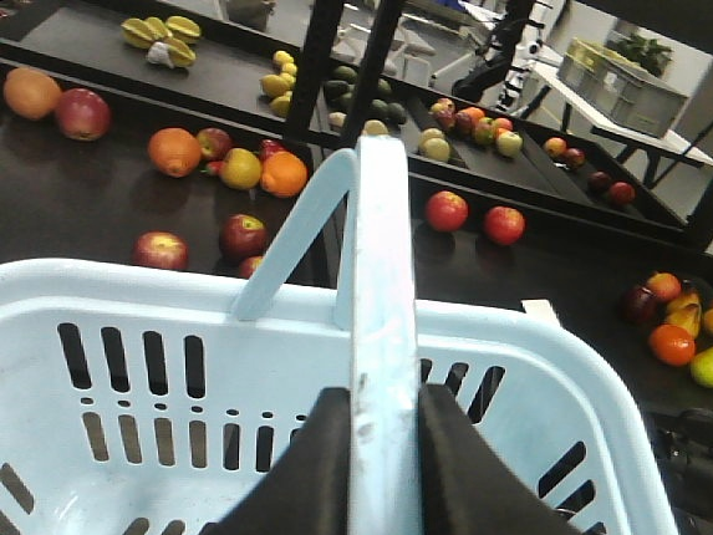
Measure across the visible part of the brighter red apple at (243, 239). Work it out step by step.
Physical span ≈ 7.2 cm
Edge pixels: (219, 239), (265, 239)
Span in the image = 265 − 219 = 46 px
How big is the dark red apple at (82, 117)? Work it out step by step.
Physical span ≈ 9.2 cm
Edge pixels: (82, 88), (82, 139)
Span in the image = 139 − 88 = 51 px
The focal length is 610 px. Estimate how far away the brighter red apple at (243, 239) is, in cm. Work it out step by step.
Distance = focal length × physical span ÷ span in the image = 610 × 7.2 ÷ 46 = 95.5 cm
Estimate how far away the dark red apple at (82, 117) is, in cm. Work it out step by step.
Distance = focal length × physical span ÷ span in the image = 610 × 9.2 ÷ 51 = 110.0 cm
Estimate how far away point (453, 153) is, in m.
1.775
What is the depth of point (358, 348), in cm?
12.8
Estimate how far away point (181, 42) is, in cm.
167.4
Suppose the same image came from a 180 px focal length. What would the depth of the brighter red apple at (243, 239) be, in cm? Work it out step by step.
Distance = focal length × physical span ÷ span in the image = 180 × 7.2 ÷ 46 = 28.2 cm
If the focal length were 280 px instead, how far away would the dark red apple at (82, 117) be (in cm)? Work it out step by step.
Distance = focal length × physical span ÷ span in the image = 280 × 9.2 ÷ 51 = 50.5 cm
